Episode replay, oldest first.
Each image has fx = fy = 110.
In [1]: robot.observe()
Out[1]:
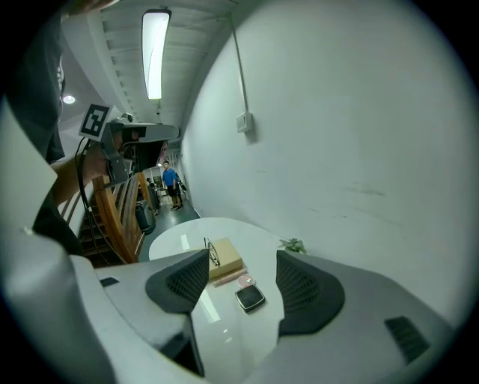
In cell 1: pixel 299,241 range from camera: 35cm
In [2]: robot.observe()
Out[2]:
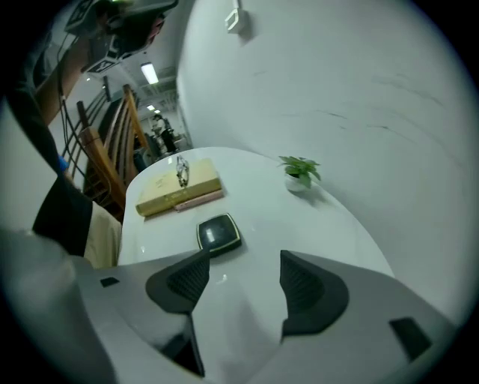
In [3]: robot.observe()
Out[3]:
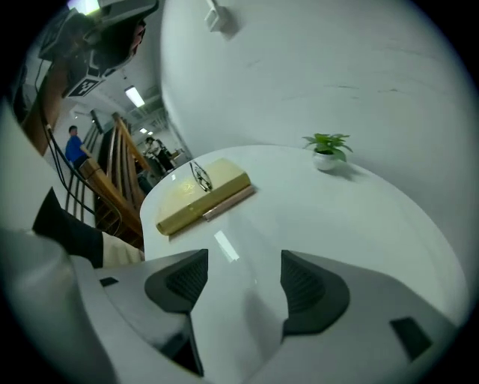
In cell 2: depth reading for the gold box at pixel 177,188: 25cm
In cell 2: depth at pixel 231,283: 14cm
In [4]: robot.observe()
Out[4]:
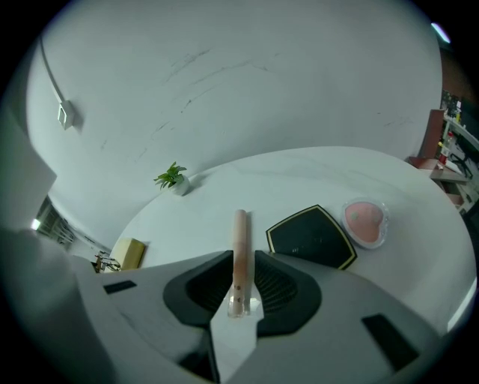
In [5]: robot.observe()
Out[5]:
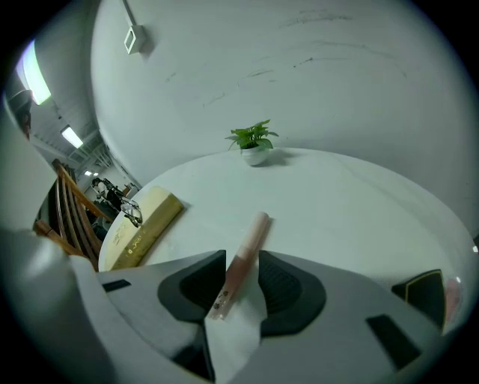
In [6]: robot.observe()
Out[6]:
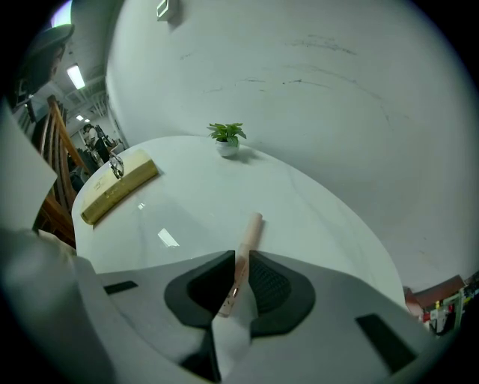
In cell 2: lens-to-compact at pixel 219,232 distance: 18cm
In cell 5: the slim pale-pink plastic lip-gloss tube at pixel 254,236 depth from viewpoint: 12cm
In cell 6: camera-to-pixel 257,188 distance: 20cm
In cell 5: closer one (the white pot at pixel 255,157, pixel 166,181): the white pot at pixel 255,157
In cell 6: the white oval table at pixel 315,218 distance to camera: 15cm
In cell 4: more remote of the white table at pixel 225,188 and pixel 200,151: pixel 200,151
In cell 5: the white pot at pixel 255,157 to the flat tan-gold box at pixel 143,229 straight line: 25cm
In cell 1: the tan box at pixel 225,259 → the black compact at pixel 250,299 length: 16cm
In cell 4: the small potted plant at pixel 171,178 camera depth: 26cm
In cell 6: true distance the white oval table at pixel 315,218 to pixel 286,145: 19cm
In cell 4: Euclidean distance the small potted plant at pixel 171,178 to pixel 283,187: 26cm
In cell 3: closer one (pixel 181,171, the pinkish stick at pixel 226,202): the pinkish stick at pixel 226,202
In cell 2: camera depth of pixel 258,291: 12cm
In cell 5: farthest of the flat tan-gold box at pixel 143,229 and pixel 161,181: pixel 161,181
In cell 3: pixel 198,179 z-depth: 27cm
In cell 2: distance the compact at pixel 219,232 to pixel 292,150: 31cm
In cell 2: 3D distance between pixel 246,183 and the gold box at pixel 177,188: 18cm
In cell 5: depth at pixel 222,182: 24cm
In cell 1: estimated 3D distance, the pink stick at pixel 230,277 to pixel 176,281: 34cm
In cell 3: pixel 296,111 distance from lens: 26cm
